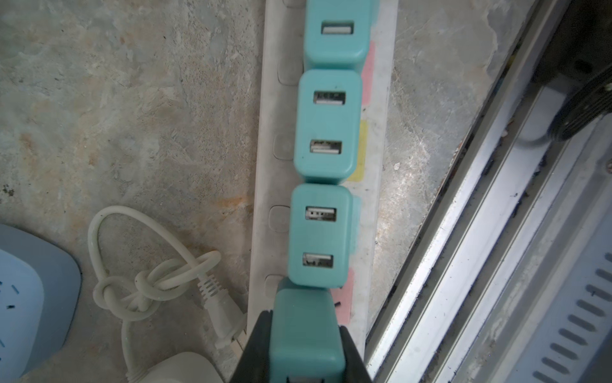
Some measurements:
is the spot at pixel (272, 232) more distant from the lens than the spot at pixel (313, 169) yes
is the white power strip near (266, 173) more distant from the lens than the teal plugs near (325, 126) yes
is the spot at pixel (140, 101) more distant from the lens than the spot at pixel (480, 38) yes
